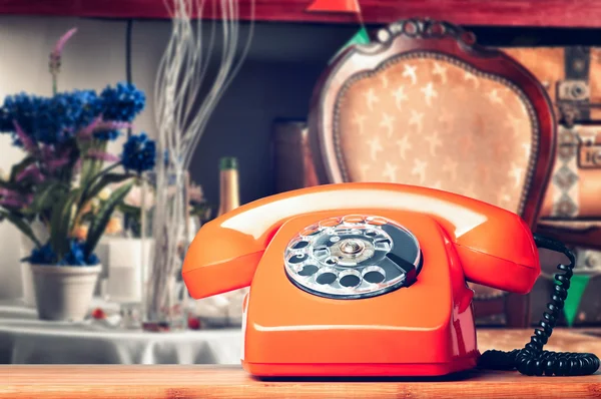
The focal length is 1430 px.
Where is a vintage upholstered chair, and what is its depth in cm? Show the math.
Pixel: (438, 125)
Endpoints: (339, 56), (540, 201)
Span in the image = √((540 - 339)² + (201 - 56)²) = 248 px
True span ≈ 53.3 cm
Depth = focal length · true span / span in the image = 1430 · 53.3 / 248 = 307.3 cm
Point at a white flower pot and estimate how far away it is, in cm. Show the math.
Pixel: (64, 291)
Endpoints: (36, 299), (96, 280)
Span in the image = √((96 - 36)² + (299 - 280)²) = 63 px
True span ≈ 11.0 cm
Depth = focal length · true span / span in the image = 1430 · 11.0 / 63 = 249.7 cm
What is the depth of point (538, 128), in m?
3.072
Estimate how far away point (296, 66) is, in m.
3.849
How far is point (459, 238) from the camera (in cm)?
177.3
